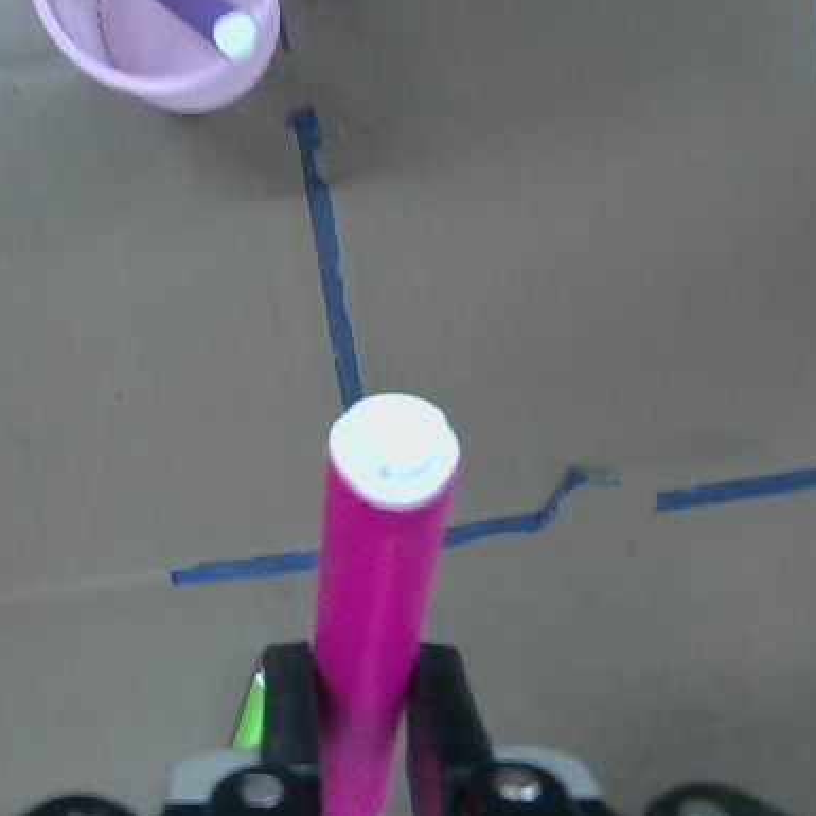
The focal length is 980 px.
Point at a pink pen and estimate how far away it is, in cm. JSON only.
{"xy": [395, 448], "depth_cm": 11.3}
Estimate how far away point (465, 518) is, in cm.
47.1
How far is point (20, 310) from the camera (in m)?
0.46
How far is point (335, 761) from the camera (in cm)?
15.8
